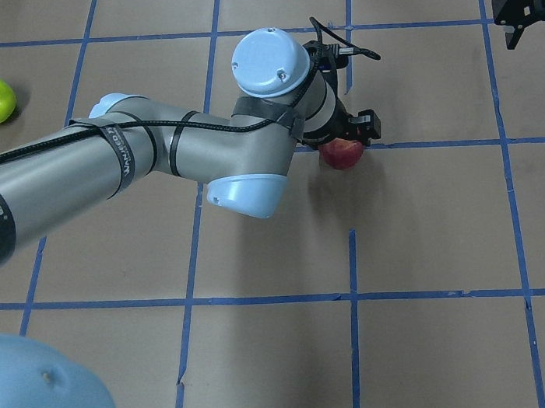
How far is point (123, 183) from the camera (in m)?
0.526
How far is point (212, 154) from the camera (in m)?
0.559
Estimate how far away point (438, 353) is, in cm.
74.7
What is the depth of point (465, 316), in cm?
76.7
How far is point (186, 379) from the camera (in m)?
0.748
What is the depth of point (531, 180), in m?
0.843
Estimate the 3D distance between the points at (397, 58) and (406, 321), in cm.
44.3
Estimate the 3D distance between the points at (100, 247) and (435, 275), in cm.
51.0
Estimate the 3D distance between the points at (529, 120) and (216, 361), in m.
0.605
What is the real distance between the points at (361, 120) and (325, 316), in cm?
28.5
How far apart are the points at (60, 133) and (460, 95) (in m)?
0.627
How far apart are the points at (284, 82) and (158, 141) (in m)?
0.145
